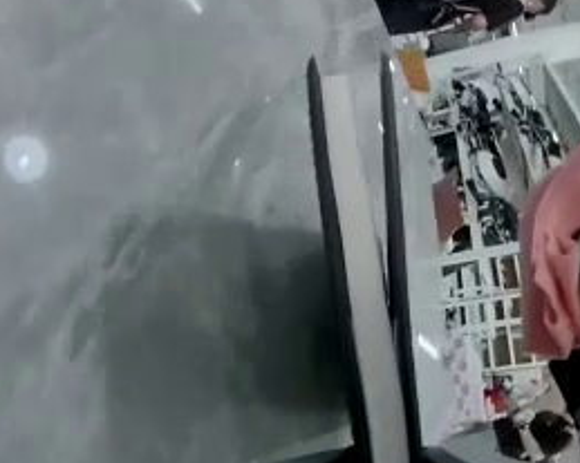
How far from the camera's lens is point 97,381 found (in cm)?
9.6

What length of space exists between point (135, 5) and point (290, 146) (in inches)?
4.62

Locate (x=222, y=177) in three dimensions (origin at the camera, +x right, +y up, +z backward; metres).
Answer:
(-0.031, 0.025, -0.164)

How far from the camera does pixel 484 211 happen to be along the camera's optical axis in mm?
1736

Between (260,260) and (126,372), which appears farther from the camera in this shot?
(260,260)

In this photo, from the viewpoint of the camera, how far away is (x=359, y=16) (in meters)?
0.430

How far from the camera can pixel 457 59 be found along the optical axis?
8.894 ft

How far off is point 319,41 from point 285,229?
198mm

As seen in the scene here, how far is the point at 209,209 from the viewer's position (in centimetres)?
15.3

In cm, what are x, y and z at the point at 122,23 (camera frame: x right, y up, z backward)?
(-7.1, 8.3, -13.0)

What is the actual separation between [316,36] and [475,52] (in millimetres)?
3181

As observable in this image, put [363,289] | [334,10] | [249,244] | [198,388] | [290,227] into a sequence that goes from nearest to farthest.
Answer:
[363,289] < [198,388] < [249,244] < [290,227] < [334,10]

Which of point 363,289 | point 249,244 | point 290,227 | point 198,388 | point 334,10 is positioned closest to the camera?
point 363,289

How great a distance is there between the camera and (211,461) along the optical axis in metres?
0.116

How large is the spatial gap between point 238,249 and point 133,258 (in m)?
0.054

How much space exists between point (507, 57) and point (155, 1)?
3.341 m

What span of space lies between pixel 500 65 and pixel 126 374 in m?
3.391

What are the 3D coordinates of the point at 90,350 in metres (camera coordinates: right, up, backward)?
(-0.062, -0.033, -0.098)

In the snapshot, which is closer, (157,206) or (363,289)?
(363,289)

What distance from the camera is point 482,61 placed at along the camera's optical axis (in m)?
2.572

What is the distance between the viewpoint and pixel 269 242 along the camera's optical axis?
0.183 metres

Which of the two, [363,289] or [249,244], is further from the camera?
[249,244]

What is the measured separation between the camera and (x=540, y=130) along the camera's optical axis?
190.4 centimetres
